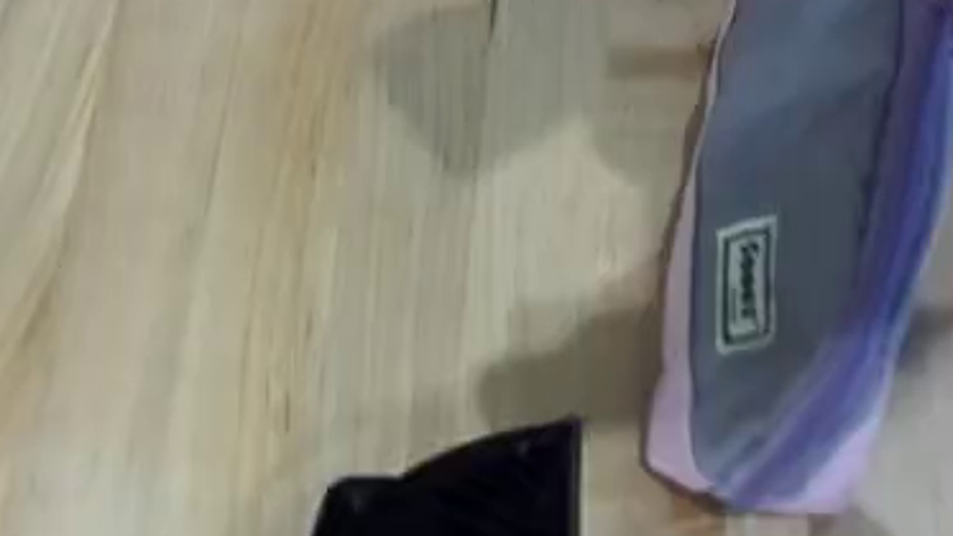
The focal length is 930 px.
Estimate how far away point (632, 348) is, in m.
0.32
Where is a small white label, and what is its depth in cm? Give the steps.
Location: (749, 236)
Opposite edges: (747, 223), (747, 348)
Size in pixels = 348 - 223 = 125 px
Physical size ≈ 3.8 cm
Depth = focal length × physical size / size in pixels = 930 × 3.8 / 125 = 28.3 cm
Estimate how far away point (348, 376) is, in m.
0.31
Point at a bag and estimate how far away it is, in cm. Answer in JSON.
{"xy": [852, 49], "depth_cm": 26.3}
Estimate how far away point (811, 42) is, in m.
0.28
